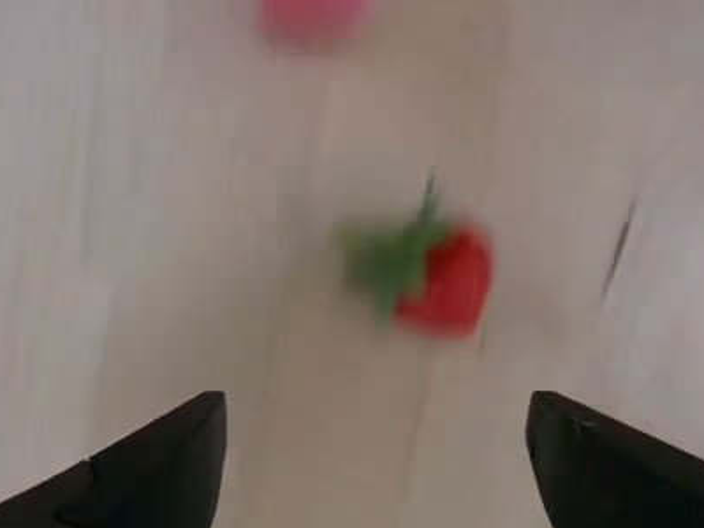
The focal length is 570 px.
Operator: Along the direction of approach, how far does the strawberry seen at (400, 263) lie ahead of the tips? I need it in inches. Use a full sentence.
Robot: The remaining forward travel before the fingers are even with the strawberry seen at (400, 263) is 2.6 inches.
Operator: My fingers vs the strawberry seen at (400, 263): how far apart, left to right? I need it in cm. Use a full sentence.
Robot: Relative to the jaws, the side-to-side position of the strawberry seen at (400, 263) is 1.6 centimeters to the right.
